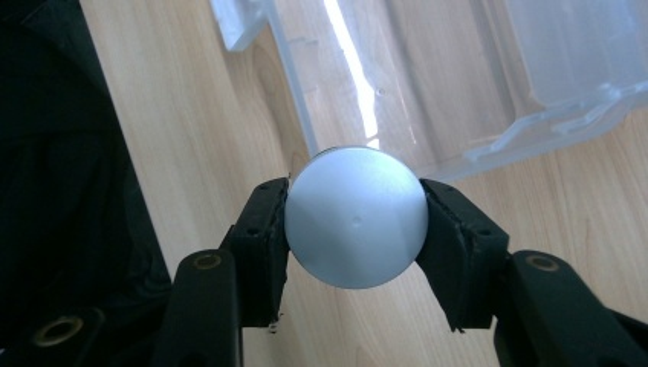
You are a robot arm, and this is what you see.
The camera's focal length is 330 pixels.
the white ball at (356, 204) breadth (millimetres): 38
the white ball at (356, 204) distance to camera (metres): 0.087
